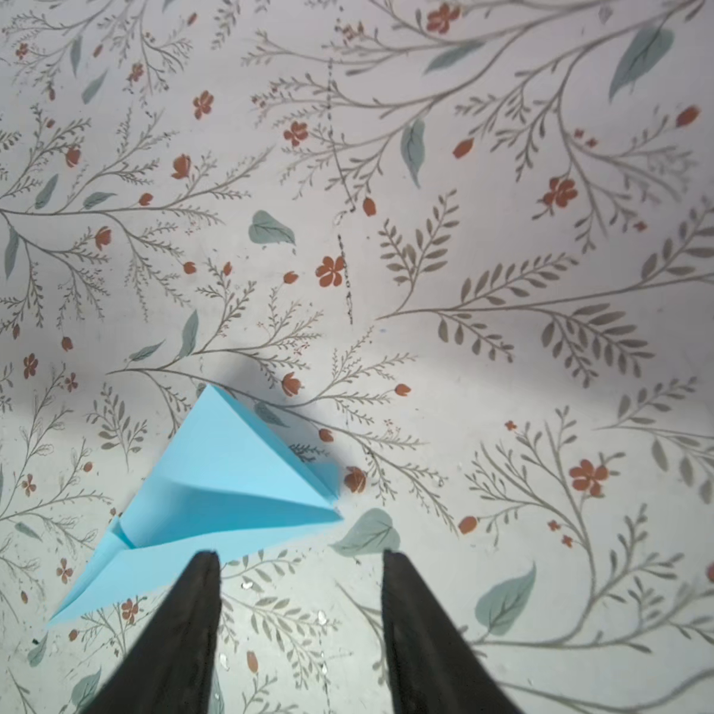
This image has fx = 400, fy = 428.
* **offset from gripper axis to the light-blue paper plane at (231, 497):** Left: 3.3 centimetres and down: 6.3 centimetres
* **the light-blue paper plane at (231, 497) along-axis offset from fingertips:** 8.4 centimetres
